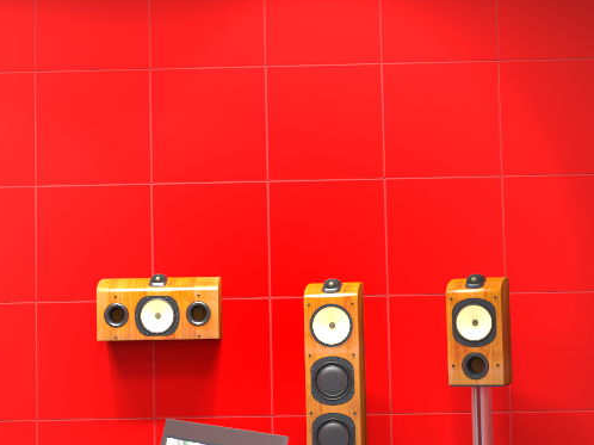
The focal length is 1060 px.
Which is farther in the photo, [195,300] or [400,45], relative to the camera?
[400,45]

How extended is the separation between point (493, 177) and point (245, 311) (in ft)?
3.95

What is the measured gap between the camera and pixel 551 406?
446 cm

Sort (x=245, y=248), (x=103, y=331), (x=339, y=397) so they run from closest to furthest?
(x=339, y=397)
(x=103, y=331)
(x=245, y=248)

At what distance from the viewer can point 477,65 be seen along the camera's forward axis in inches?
181

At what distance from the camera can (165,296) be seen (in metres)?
4.25

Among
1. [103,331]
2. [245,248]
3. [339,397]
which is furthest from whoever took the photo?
[245,248]

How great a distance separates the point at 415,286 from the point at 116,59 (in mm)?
1620

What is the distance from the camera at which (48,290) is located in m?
4.48

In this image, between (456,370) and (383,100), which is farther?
(383,100)

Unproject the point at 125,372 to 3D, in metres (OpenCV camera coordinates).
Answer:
(-0.73, 0.64, 4.45)

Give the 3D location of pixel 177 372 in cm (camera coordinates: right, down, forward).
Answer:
(-51, 64, 445)

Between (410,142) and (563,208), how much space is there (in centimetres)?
70

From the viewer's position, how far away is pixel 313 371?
3.95 m

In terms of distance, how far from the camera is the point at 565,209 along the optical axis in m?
4.55

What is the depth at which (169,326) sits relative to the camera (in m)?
4.23

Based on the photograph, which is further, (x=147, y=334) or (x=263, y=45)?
(x=263, y=45)

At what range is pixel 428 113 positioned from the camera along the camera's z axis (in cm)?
458

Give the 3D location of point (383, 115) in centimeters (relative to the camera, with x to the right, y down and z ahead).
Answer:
(37, -46, 458)

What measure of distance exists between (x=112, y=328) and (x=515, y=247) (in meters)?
1.73

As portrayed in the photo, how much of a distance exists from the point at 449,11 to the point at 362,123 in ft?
2.02

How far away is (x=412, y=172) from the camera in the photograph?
14.9 ft

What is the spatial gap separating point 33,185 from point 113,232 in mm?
402
